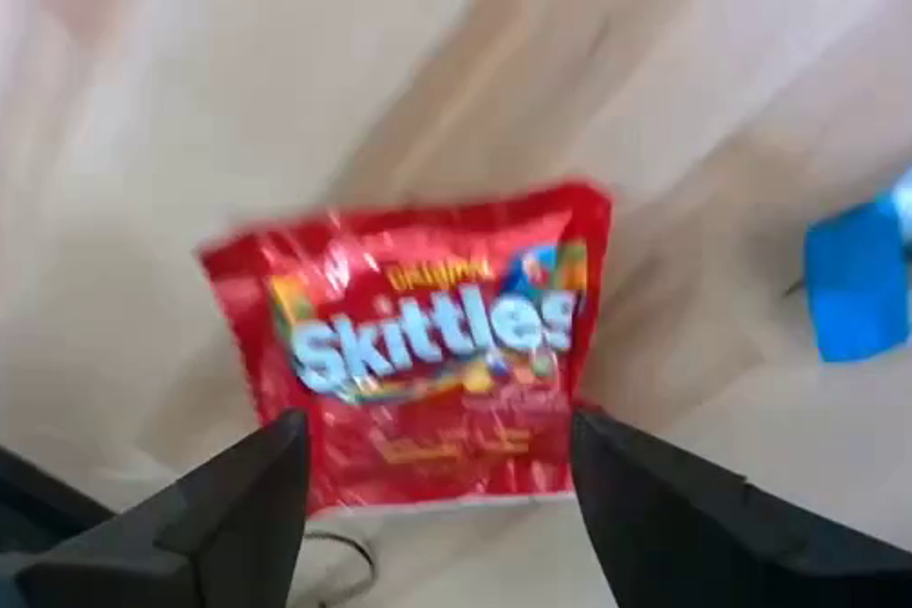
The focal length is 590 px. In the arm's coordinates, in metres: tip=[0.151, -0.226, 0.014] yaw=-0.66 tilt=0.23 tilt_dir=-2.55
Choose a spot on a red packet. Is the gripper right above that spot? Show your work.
Red packet: at (409, 310)
Going straight down, the gripper lands at: (442, 402)
Error right in the image: about -0.007 m
Error up in the image: about 0.020 m
Image right, in the arm's axes = (cos(yaw), sin(yaw)) = (cos(-0.66), sin(-0.66)) = (0.790, -0.613)
Image up, in the arm's axes = (-sin(yaw), cos(yaw)) = (0.613, 0.790)
Move = error right * image right + error up * image up = -0.007 * (0.790, -0.613) + 0.020 * (0.613, 0.790) = (0.007, 0.020) m
Goal = tip + move = (0.151, -0.226) + (0.007, 0.020) = (0.158, -0.206) m
Length of the move = sqrt(0.007^2 + 0.020^2) = 0.021 m
Lined up (within 0.02 m)? 0.021 >= 0.02, so no
